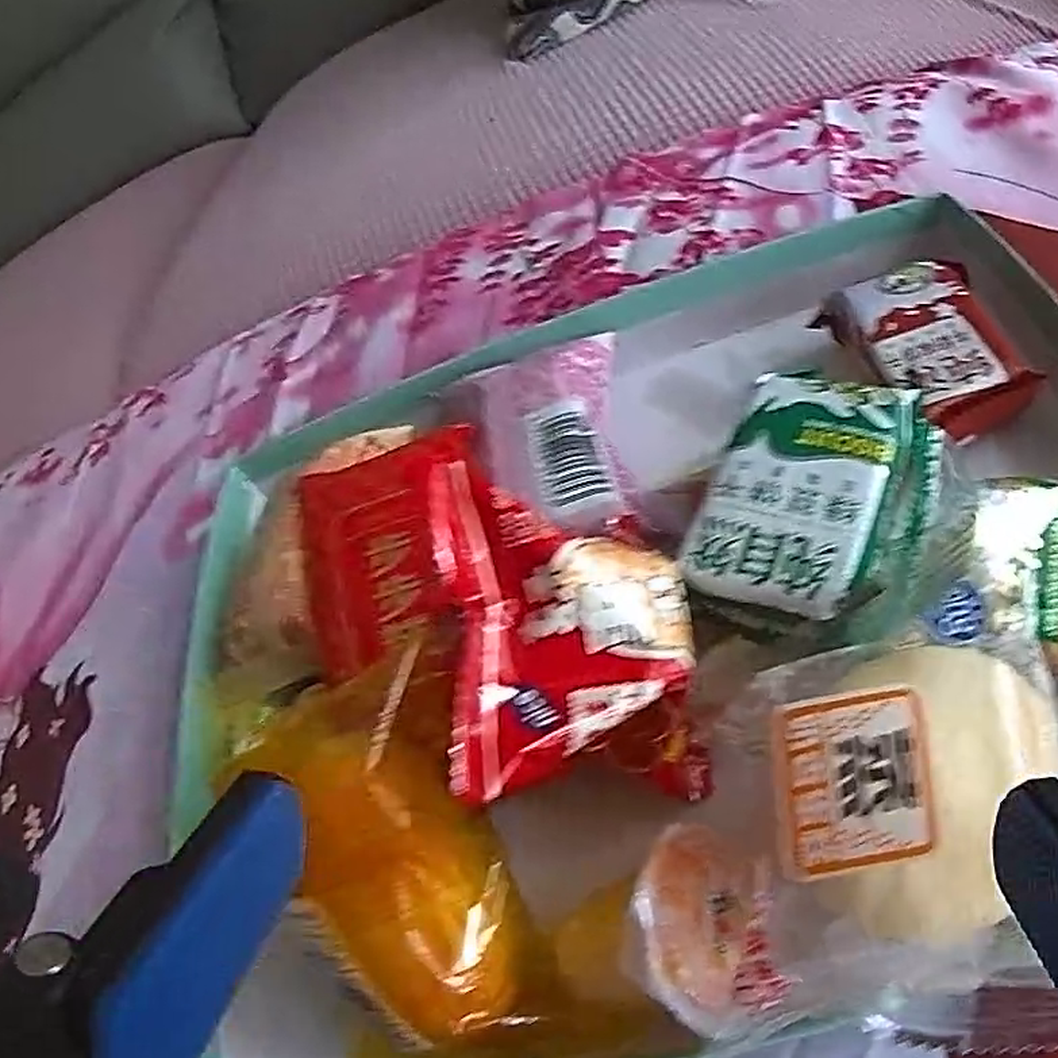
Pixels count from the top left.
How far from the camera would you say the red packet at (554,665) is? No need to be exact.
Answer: The estimated depth of the red packet at (554,665) from the camera is 16 cm.
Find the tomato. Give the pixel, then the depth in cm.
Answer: I can't tell, because I don't see any tomato.
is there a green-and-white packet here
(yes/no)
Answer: Yes
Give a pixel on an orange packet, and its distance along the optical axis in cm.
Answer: (412,868), 15 cm
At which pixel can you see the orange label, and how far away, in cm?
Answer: (885,773), 13 cm
